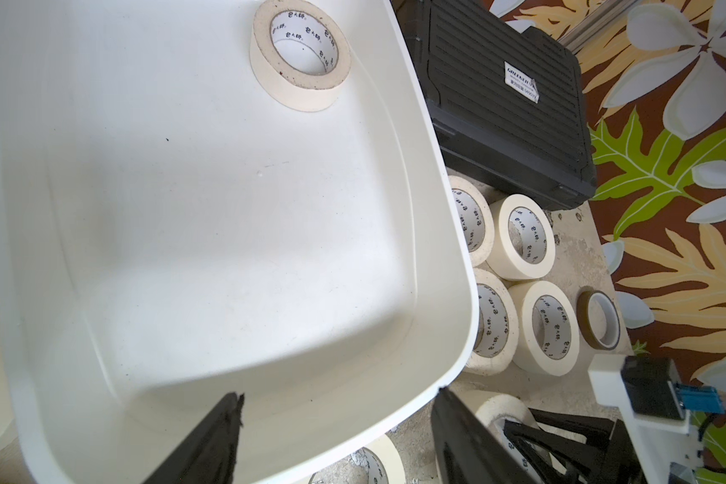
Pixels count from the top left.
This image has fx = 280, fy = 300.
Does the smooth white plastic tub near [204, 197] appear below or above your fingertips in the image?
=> above
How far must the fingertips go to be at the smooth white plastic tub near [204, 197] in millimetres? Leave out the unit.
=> 246
